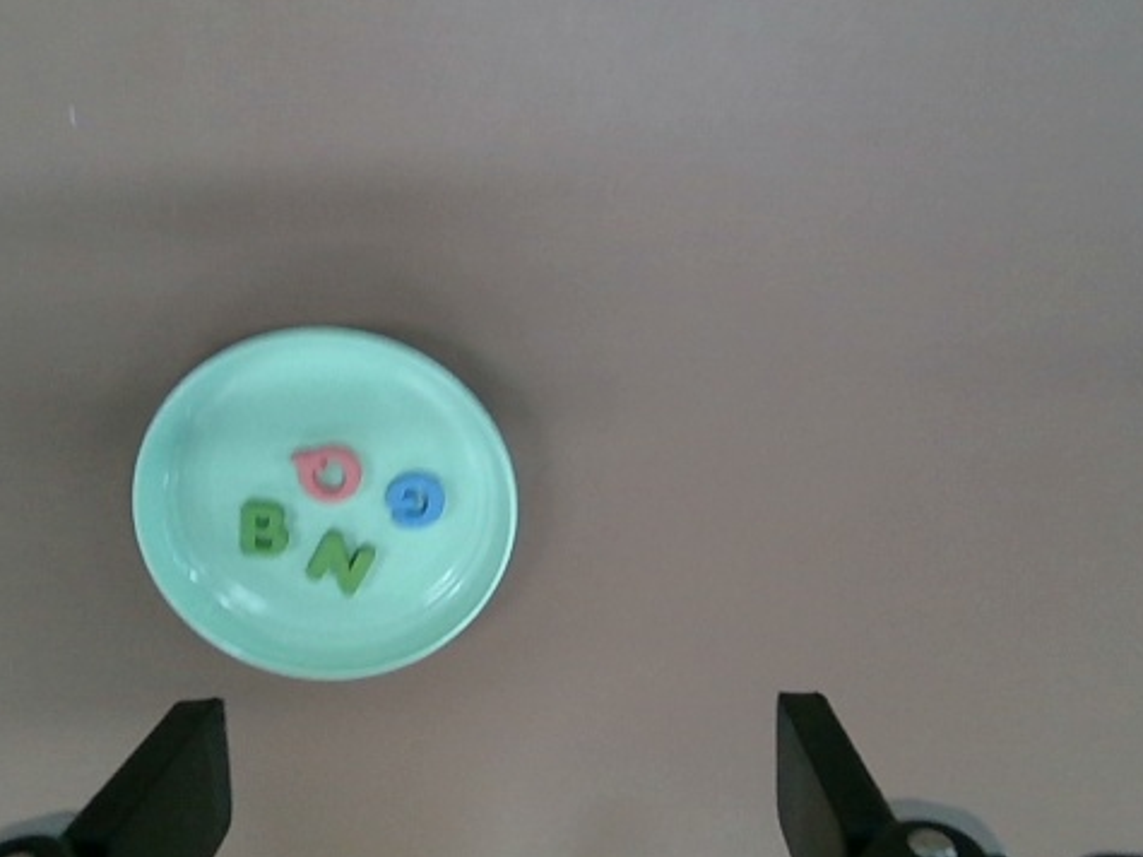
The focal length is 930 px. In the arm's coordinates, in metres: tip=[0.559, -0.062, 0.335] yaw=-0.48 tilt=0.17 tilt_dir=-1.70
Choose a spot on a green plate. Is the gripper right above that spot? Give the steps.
Green plate: pixel (326, 487)
Going straight down, the gripper lands at: (498, 311)
Error right in the image ≈ -0.096 m
Error up in the image ≈ -0.094 m
Image right, in the arm's axes = (cos(yaw), sin(yaw)) = (cos(-0.48), sin(-0.48)) = (0.887, -0.462)
Image up, in the arm's axes = (-sin(yaw), cos(yaw)) = (0.462, 0.887)
Move = error right · image right + error up · image up = -0.096 · (0.887, -0.462) + (-0.094) · (0.462, 0.887) = (-0.129, -0.039) m
New position = tip + move = (0.559, -0.062) + (-0.129, -0.039) = (0.430, -0.101) m
Length of the move = √((-0.129)² + (-0.039)²) = 0.135 m
Lined up (within 0.02 m)? 0.135 ≥ 0.02, so no
